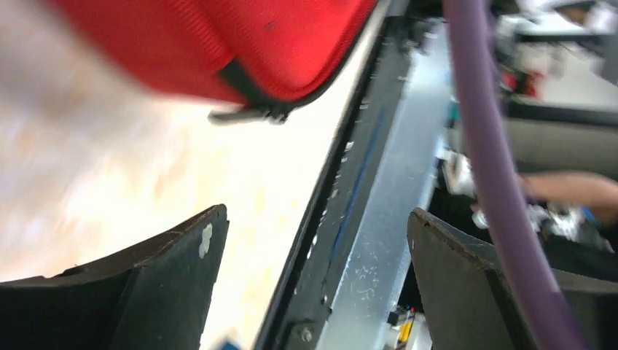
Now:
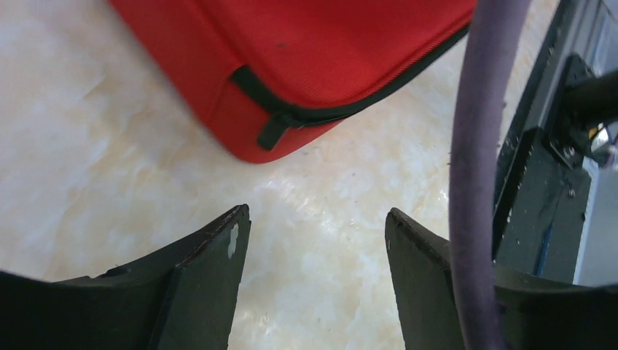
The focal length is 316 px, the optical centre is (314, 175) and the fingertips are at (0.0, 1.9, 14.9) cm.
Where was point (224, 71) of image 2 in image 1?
[211, 64]
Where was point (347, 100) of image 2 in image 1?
[311, 85]
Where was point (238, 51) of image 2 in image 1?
[228, 41]
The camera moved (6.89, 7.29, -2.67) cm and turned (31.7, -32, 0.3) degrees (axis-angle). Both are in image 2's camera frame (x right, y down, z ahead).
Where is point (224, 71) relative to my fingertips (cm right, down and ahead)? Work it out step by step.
Match in image 1: (211, 64)
Lens distortion: small
Without the rotation = (211, 64) rotated by (-31.7, 32, -0.3) degrees = (398, 249)
Disparity in y = 249 - 71 = 178 px
Pixels from centre = 249 - 175 = 74 px
Depth = (focal length * move down - pixels from centre * move ahead) / disparity = (316 * 7.29 - 74 * (-2.67)) / 178 = (2303.64 - (-197.58)) / 178 = 2501.22 / 178 = 14.1 cm
Right of the camera = (x - centre x) * depth / focal length = (224 - 314) * 14.1 / 316 = -4.0 cm
Down from the camera = (y - centre y) * depth / focal length = (71 - 175) * 14.1 / 316 = -4.6 cm
Offset = (right, down, depth) - fingertips = (-4.0, -4.6, 14.1) - (0.0, 1.9, 14.9) = (-4.0, -6.5, -0.8) cm
If I closed now, would that point be between the fingertips? no
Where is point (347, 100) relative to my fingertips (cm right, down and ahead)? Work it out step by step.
Match in image 1: (311, 85)
Lens distortion: small
Without the rotation = (311, 85) rotated by (-31.7, 32, -0.3) degrees = (513, 269)
Disparity in y = 269 - 100 = 169 px
Pixels from centre = 269 - 175 = 94 px
Depth = (focal length * move down - pixels from centre * move ahead) / disparity = (316 * 7.29 - 94 * (-2.67)) / 169 = (2303.64 - (-250.98)) / 169 = 2554.62 / 169 = 15.1 cm
Right of the camera = (x - centre x) * depth / focal length = (347 - 314) * 15.1 / 316 = 1.6 cm
Down from the camera = (y - centre y) * depth / focal length = (100 - 175) * 15.1 / 316 = -3.6 cm
Offset = (right, down, depth) - fingertips = (1.6, -3.6, 15.1) - (0.0, 1.9, 14.9) = (1.6, -5.5, 0.2) cm
If I closed now, would that point be between the fingertips? no
